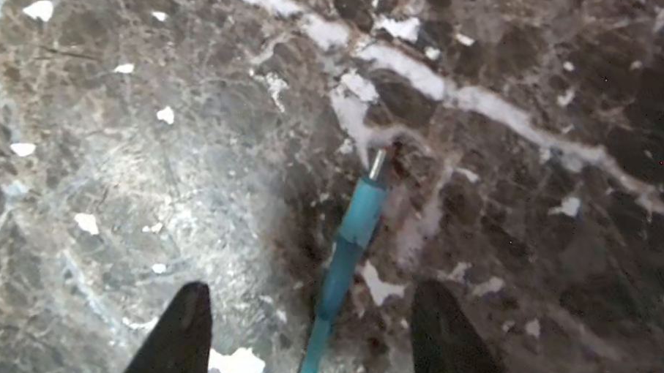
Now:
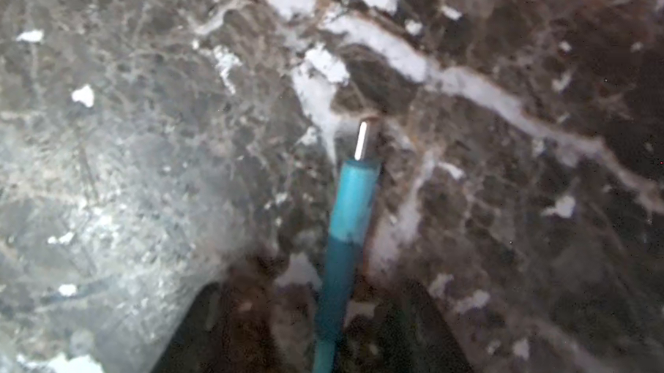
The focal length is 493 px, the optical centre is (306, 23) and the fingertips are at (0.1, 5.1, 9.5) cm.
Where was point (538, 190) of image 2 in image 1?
[545, 192]
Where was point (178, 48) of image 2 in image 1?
[238, 75]
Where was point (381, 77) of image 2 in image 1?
[405, 96]
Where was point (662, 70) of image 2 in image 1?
[660, 85]
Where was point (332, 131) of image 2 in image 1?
[364, 142]
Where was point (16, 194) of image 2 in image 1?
[118, 192]
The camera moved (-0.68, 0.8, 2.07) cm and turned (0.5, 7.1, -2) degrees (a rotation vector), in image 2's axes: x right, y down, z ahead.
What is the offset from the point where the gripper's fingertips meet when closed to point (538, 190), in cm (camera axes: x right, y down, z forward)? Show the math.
In image 1: (545, 192)
Lens distortion: small
Corrected for the turn = (545, 192) rotated by (-0.5, -7.1, 2) degrees = (468, 195)
Disparity in x = 468 - 538 = -70 px
Pixels from centre = 468 - 306 = 162 px
Depth = (focal length · move right - pixels from centre · move ahead) / disparity = (493 · (-0.68) - 162 · 2.07) / (-70) = (-335.24 - 335.34) / (-70) = -670.58 / (-70) = 9.6 cm
Right of the camera ≈ 4.5 cm
Down from the camera ≈ 3.0 cm
Offset = (right, down, depth) - fingertips = (4.5, 3.0, 9.6) - (0.1, 5.1, 9.5) = (4.4, -2.1, 0.1) cm
Between the fingers? no
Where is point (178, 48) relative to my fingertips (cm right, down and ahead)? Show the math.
In image 1: (238, 75)
Lens distortion: small
Corrected for the turn = (238, 75) rotated by (-0.5, -7.1, 2) degrees = (172, 77)
Disparity in y = 77 - 48 = 29 px
Pixels from centre = 77 - 23 = 54 px
Depth = (focal length · move down - pixels from centre · move ahead) / disparity = (493 · 0.8 - 54 · 2.07) / 29 = (394.4 - 111.78) / 29 = 282.62 / 29 = 9.7 cm
Right of the camera = (x - centre x) · depth / focal length = (178 - 306) · 9.7 / 493 = -2.5 cm
Down from the camera = (y - centre y) · depth / focal length = (48 - 23) · 9.7 / 493 = 0.5 cm
Offset = (right, down, depth) - fingertips = (-2.5, 0.5, 9.7) - (0.1, 5.1, 9.5) = (-2.6, -4.6, 0.2) cm
Between the fingers? no
